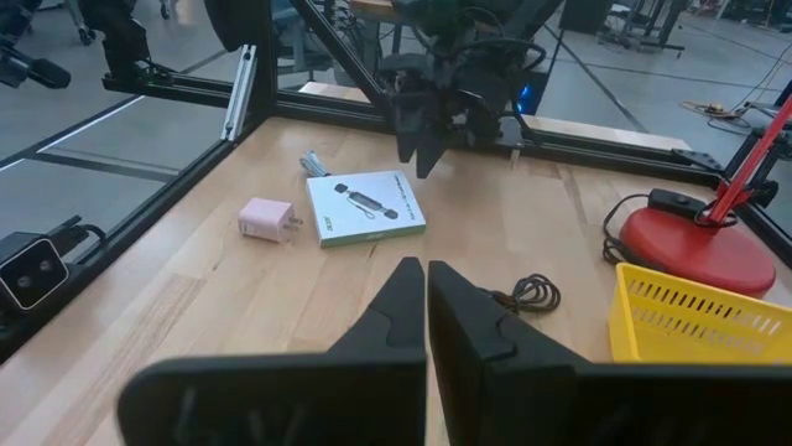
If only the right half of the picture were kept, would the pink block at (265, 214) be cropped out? yes
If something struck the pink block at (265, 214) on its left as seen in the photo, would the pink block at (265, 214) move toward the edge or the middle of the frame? the middle
